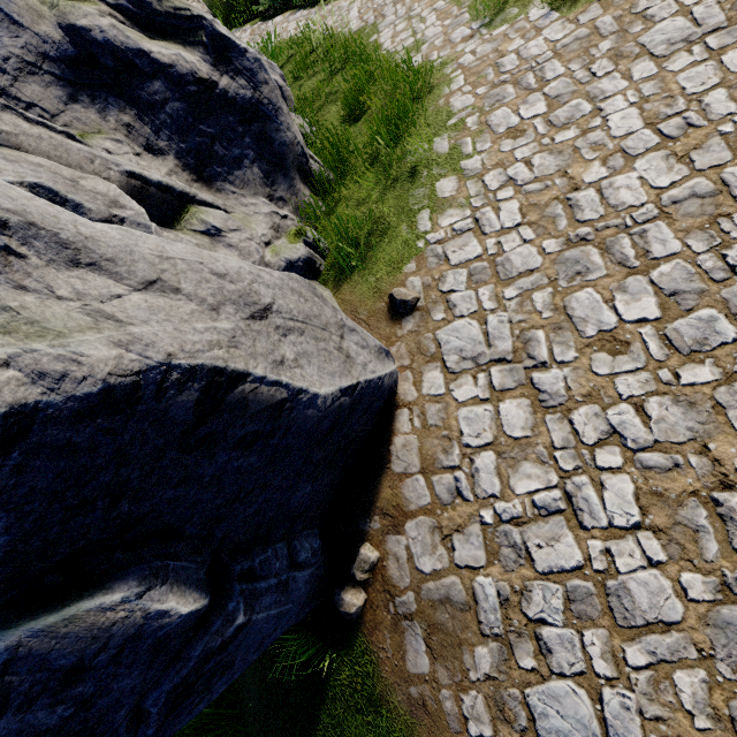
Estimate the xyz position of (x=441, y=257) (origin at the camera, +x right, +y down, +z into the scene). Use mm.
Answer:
(780, -1185, 3930)

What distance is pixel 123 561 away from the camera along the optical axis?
1745mm

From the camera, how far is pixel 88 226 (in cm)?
161

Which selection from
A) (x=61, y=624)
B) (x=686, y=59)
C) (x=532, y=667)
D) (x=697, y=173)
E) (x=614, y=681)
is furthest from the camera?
(x=686, y=59)

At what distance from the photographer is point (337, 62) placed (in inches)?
295

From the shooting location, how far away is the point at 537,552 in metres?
2.79

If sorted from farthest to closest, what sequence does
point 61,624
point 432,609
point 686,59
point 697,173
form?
1. point 686,59
2. point 697,173
3. point 432,609
4. point 61,624

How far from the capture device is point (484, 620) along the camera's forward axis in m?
2.82

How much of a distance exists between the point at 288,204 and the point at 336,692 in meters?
5.10

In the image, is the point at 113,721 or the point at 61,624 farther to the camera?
the point at 113,721

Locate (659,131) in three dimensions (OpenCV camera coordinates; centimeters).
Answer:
(274, -223, 348)

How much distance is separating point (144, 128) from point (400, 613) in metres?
5.01

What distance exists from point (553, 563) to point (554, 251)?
2.68 m

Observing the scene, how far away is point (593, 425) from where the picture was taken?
2.88 metres

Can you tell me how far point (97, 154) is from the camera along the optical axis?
9.64ft

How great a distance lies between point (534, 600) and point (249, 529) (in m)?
2.14

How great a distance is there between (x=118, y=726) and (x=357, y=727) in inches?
81.7

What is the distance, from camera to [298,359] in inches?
83.8

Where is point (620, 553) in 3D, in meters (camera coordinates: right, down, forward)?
(1.76, 1.30, 2.58)

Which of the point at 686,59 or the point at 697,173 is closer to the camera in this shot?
the point at 697,173

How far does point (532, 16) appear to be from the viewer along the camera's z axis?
5055 millimetres

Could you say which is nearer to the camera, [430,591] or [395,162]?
[430,591]

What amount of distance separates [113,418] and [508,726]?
329 centimetres
